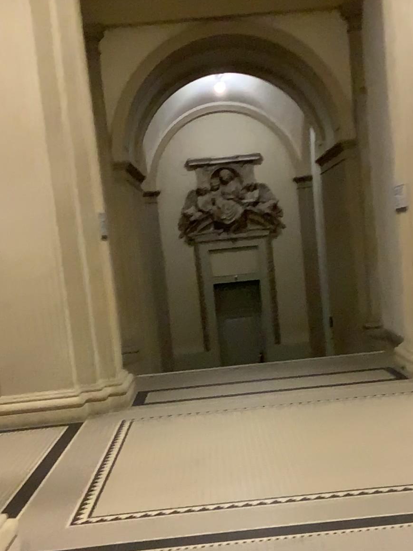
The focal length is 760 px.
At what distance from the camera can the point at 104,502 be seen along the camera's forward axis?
4.36 metres

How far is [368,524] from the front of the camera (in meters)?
3.64

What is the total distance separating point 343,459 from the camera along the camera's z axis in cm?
470

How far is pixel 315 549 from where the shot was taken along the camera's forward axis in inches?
135
